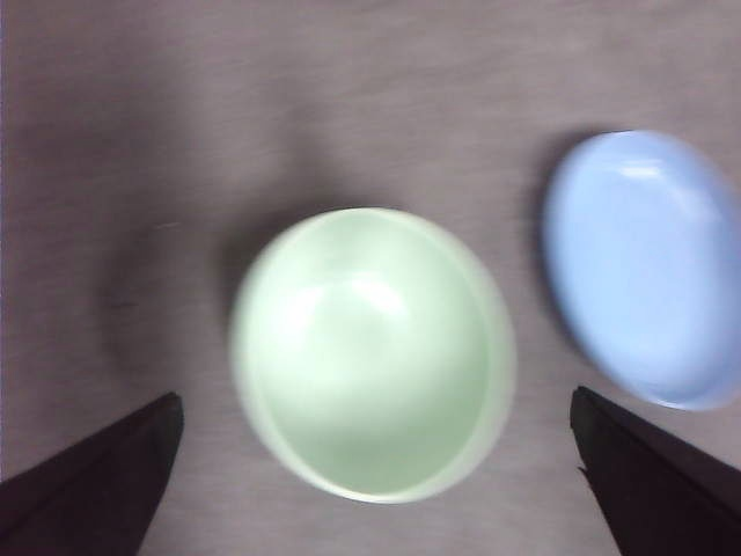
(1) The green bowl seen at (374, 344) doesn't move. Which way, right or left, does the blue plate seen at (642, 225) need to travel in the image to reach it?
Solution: left
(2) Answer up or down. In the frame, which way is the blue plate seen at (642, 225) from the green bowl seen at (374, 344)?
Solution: up
